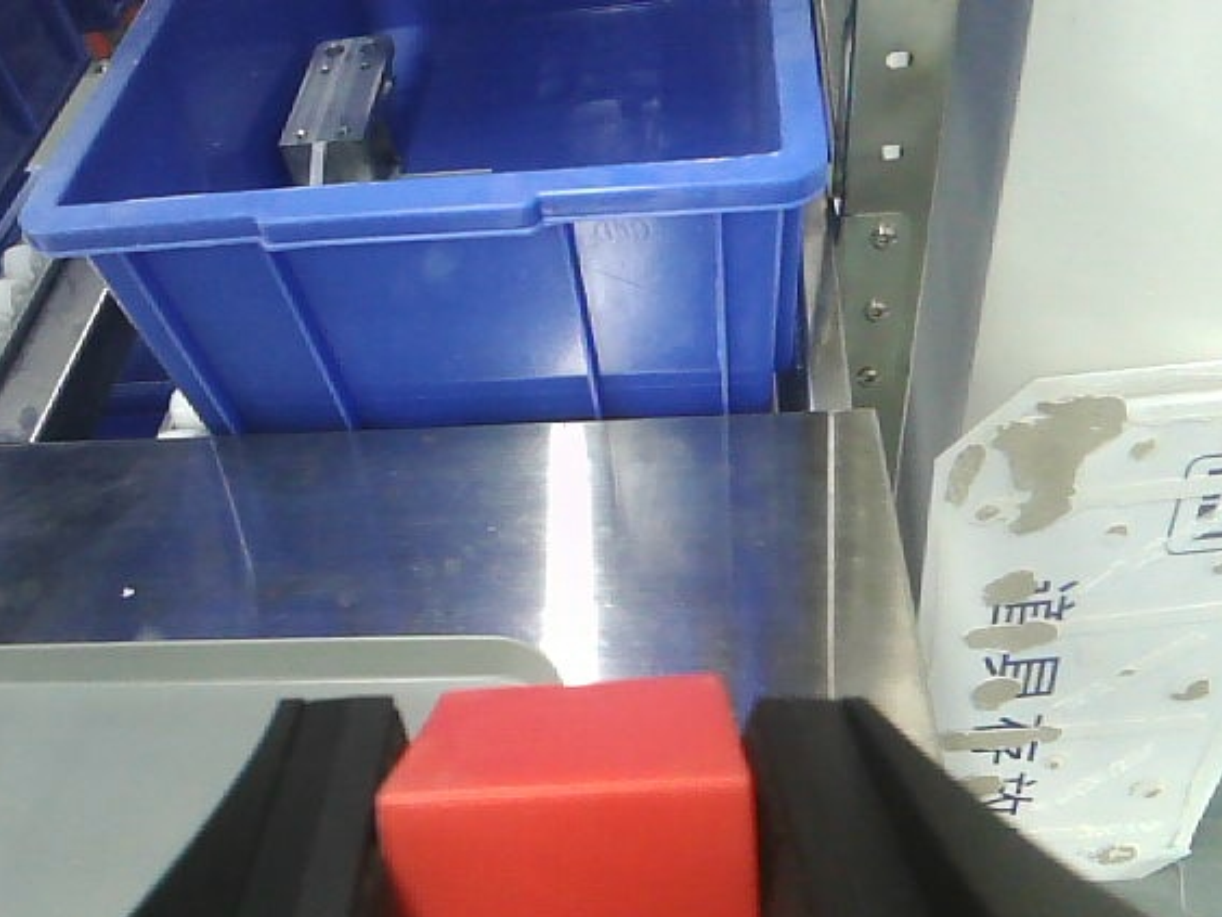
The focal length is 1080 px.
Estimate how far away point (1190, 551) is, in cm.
87.3
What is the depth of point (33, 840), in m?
0.41
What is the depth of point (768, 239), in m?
0.48
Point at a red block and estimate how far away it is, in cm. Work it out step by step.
Position in the image: (566, 824)
Opposite edges: (390, 872), (754, 856)
Apparent size = √((754 - 390)² + (872 - 856)²) = 364 px
True size ≈ 3.3 cm
Distance = focal length · true size / apparent size = 1080 · 3.3 / 364 = 9.8 cm
